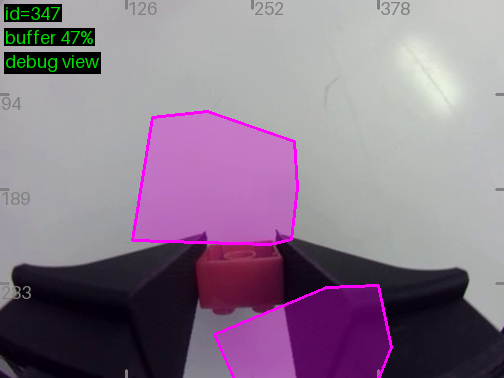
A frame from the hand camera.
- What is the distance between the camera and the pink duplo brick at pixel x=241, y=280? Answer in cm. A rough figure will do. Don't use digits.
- nine centimetres
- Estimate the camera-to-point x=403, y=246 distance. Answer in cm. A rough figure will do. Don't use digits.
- twelve centimetres
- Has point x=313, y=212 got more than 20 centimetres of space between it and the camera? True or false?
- false
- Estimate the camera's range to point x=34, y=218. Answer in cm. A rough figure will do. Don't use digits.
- seventeen centimetres
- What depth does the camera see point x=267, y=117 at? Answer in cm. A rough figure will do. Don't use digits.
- fourteen centimetres
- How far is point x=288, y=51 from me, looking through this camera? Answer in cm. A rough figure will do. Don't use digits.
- fourteen centimetres
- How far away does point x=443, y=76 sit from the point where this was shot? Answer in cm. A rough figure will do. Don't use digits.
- twelve centimetres
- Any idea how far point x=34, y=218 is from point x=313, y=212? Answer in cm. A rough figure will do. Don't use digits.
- twenty-two centimetres
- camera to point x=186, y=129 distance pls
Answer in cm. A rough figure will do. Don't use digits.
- fourteen centimetres
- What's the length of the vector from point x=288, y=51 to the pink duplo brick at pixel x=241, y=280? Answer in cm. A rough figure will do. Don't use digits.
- twelve centimetres
